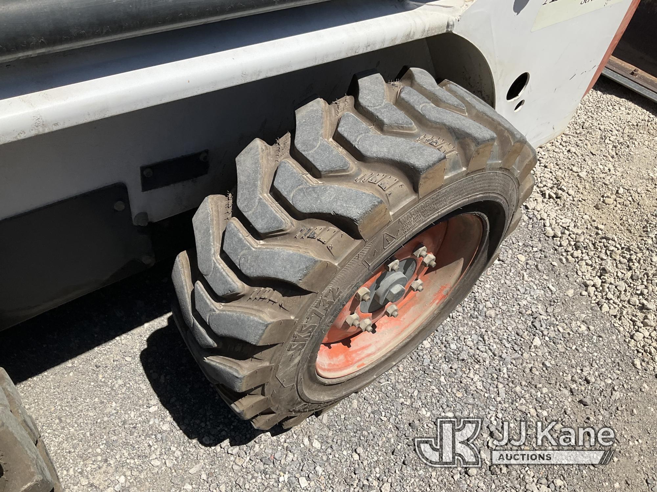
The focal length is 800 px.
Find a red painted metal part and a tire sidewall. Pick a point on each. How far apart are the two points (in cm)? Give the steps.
Red painted metal part: pixel (410, 307), depth ≈ 165.8 cm
Tire sidewall: pixel (364, 263), depth ≈ 130.0 cm
Difference across the image ≈ 14.7 cm
Depth difference = 165.8 - 130.0 = 35.8 cm
Total distance = √(difference across the image² + depth difference²) = √(14.7² + 35.8²) = 38.7 cm
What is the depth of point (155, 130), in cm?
128.5
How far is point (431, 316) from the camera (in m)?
1.64
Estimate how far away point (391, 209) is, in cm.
126.9
